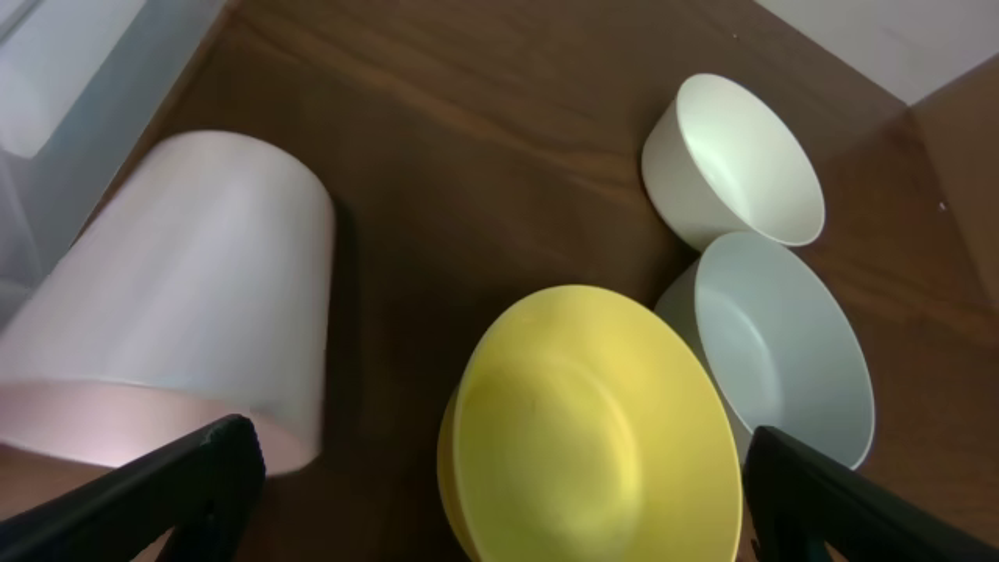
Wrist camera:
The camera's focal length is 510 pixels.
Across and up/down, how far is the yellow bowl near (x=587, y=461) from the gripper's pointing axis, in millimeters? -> Right: 39 millimeters / down: 89 millimeters.
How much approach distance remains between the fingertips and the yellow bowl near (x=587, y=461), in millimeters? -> About 92 millimeters.
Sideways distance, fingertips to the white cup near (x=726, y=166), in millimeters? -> Right: 159 millimeters.
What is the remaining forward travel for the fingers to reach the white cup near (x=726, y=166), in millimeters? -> About 281 millimeters.
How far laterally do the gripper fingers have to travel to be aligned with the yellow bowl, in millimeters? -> Right: 39 millimeters.
